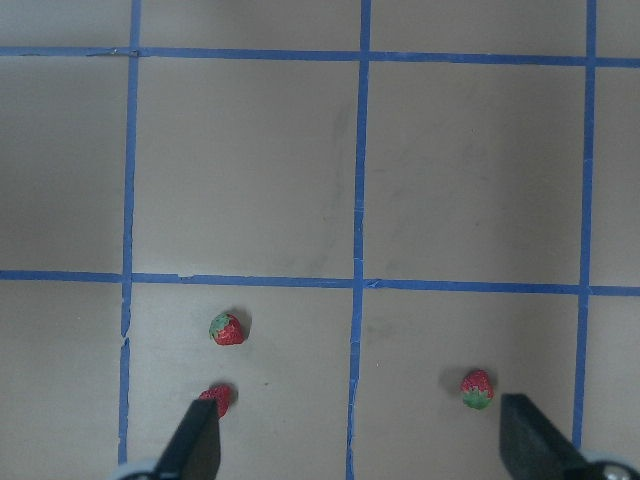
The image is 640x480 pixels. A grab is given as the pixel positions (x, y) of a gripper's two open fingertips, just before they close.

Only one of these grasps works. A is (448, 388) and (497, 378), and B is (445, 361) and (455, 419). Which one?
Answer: A

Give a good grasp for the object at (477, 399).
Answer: [[452, 405], [494, 367]]

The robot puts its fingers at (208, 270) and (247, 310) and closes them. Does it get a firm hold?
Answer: No

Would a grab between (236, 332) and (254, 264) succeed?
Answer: No

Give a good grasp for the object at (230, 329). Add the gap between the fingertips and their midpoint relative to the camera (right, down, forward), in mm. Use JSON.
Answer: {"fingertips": [[210, 308], [250, 347]], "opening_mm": 58, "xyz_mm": [-94, 90, 482]}

